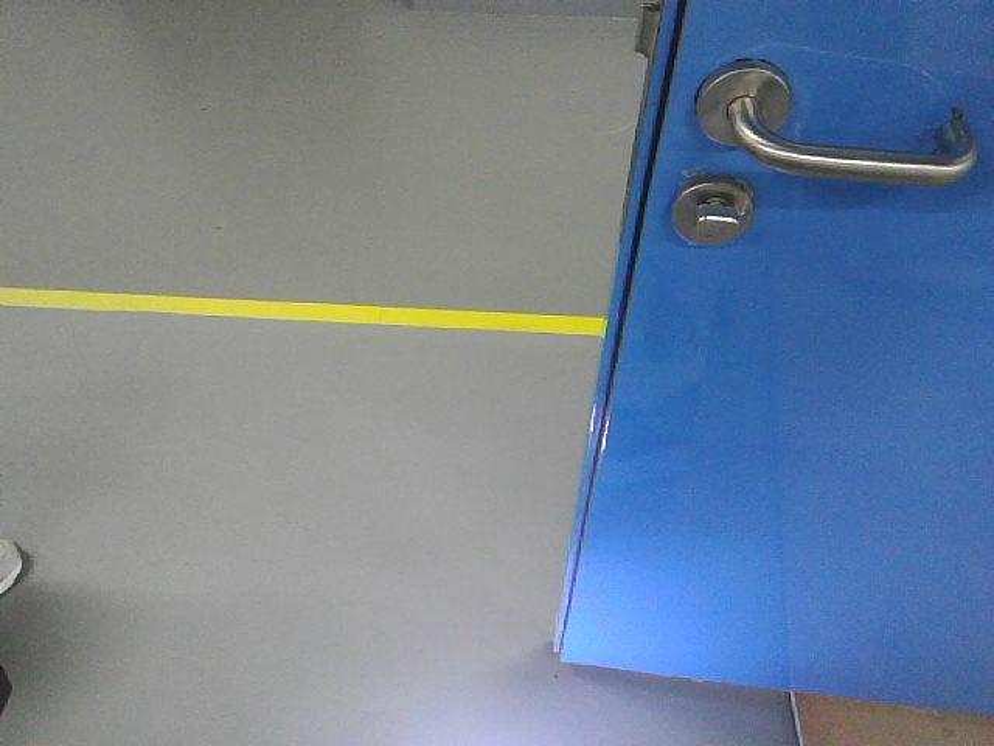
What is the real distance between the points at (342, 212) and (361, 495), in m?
0.835
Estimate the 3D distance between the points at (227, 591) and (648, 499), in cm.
86.5
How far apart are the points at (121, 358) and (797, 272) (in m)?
1.562
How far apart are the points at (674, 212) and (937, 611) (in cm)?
69.7
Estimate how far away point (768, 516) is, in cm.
82.2
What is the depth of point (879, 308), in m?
0.577
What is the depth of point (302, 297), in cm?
179.3
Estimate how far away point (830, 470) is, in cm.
74.4
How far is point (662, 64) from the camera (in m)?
0.468
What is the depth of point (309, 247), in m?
1.890
